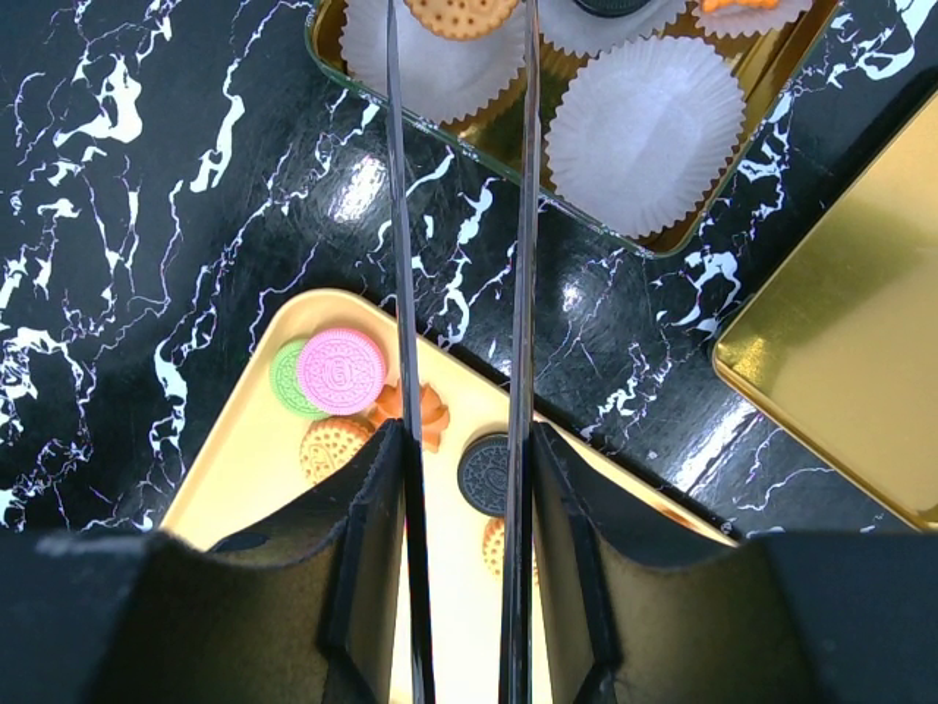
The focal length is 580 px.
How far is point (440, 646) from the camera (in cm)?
34.7
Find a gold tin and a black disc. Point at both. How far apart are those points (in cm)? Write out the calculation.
Gold tin: pixel (831, 351), depth ≈ 28.2 cm
Black disc: pixel (484, 462), depth ≈ 29.9 cm
Offset across the image ≈ 18.1 cm
Depth offset = 29.9 - 28.2 = 1.7 cm
Straight-line distance = sqrt(offset across the image^2 + depth offset^2) = sqrt(18.1^2 + 1.7^2) = 18.2 cm
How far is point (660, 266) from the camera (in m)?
0.279
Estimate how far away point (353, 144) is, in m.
0.276
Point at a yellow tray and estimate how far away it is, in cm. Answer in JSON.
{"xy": [245, 473], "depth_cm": 32.6}
